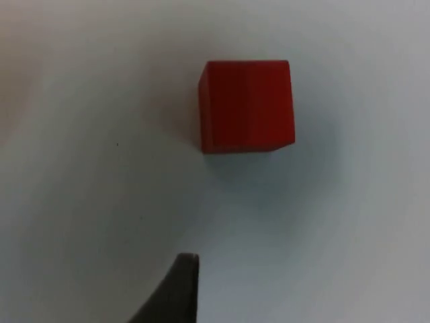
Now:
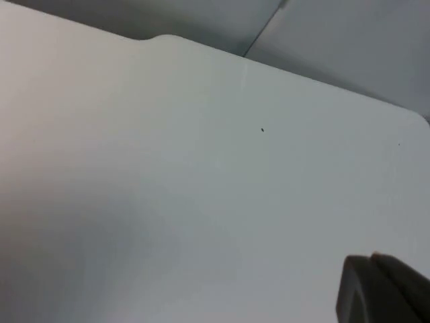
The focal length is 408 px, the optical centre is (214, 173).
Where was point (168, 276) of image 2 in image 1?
[343, 221]
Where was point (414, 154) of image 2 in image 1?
out of view
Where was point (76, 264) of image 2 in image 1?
[207, 164]
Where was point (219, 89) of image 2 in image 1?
out of view
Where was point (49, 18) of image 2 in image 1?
out of view
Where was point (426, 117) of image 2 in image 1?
out of view
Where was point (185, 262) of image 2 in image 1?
[376, 204]
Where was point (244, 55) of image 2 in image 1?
out of view
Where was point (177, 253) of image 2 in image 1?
[365, 186]
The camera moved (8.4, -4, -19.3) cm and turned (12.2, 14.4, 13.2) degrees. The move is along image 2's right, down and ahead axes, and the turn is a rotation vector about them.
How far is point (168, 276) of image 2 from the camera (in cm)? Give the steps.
Same point in image 1: (343, 221)
Lens distortion: small
Without the rotation = (343, 221) rotated by (-12.2, -14.4, -13.2) degrees = (257, 288)
Parallax in x = 257 − 168 = 89 px
Pixels from centre = 257 − 214 = 43 px
Depth = (focal length × move right − pixels from centre × move ahead) / parallax = (408 × 8.4 − 43 × (-19.3)) / 89 = (3427.2 − (-829.9)) / 89 = 4257.1 / 89 = 47.8 cm
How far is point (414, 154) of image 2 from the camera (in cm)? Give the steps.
Same point in image 1: out of view, so can't triangulate
Estimated depth ≈ 69.2 cm
